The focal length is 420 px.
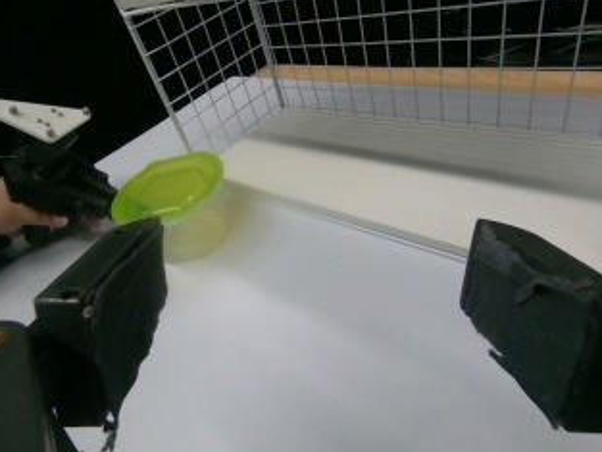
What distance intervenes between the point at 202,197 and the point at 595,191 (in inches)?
11.47

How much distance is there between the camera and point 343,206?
357 mm

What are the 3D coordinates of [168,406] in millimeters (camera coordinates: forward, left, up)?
(263, 86, -116)

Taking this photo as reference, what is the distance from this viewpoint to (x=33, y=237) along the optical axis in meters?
0.420

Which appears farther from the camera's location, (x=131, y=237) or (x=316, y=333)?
(x=316, y=333)

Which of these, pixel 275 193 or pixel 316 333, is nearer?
pixel 316 333

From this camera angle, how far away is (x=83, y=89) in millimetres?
992

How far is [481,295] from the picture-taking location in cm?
8.8

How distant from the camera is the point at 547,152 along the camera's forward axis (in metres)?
0.345

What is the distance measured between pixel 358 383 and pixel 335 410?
21 millimetres

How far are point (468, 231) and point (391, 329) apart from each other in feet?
0.301

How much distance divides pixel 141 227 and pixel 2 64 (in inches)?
40.51

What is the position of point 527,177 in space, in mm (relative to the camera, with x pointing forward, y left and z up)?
(329, -172, 37)

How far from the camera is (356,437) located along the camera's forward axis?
0.738 ft

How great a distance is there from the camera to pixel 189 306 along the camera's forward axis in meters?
0.328

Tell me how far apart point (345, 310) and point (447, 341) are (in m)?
0.068

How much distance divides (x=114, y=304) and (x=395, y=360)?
0.216m

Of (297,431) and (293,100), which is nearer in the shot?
(297,431)

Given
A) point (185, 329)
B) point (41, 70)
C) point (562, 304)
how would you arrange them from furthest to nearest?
1. point (41, 70)
2. point (185, 329)
3. point (562, 304)

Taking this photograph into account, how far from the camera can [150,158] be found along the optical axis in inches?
22.13

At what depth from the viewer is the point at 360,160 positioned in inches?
15.87

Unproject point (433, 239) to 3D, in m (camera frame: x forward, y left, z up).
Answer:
(0.305, -0.094, -0.010)

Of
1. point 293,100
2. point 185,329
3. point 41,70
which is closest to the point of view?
point 185,329
